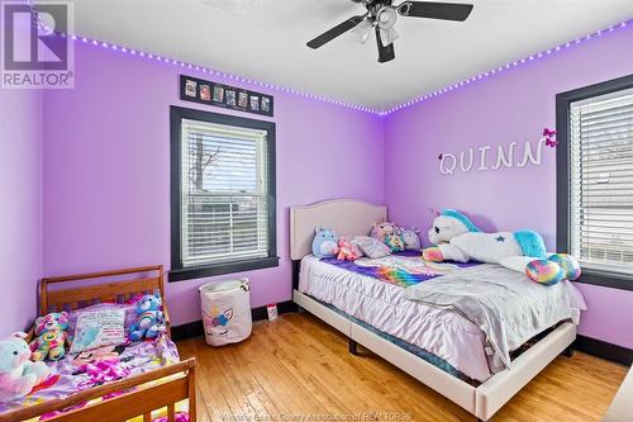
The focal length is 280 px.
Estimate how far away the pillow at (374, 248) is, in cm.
299.0
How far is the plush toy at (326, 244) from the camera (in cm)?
299.8
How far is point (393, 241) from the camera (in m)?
3.209
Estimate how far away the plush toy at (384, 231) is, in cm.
340.8
